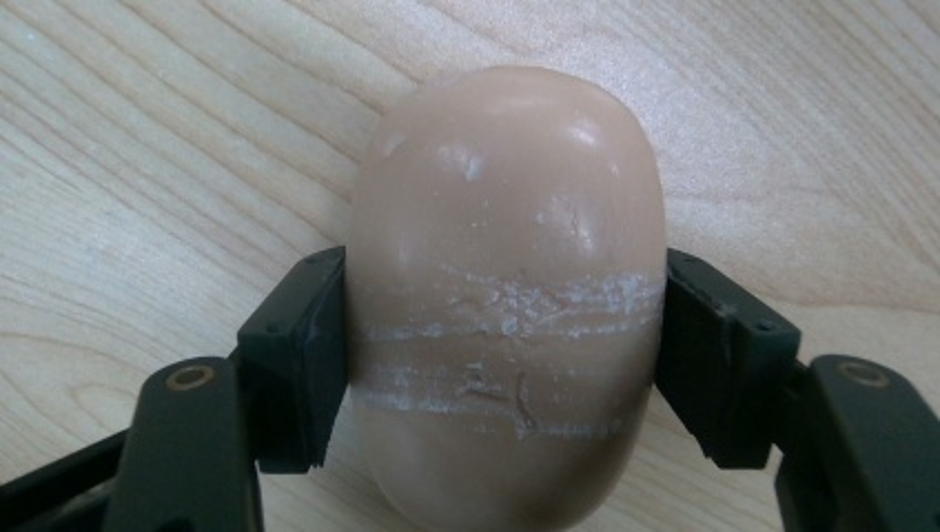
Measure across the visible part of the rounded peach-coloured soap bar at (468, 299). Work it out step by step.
Actual size ≈ 5.1 cm
Endpoints: (349, 299), (661, 299)
Apparent size = 661 − 349 = 312 px
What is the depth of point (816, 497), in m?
0.06
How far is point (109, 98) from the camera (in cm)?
9.6
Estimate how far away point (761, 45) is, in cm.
9.2
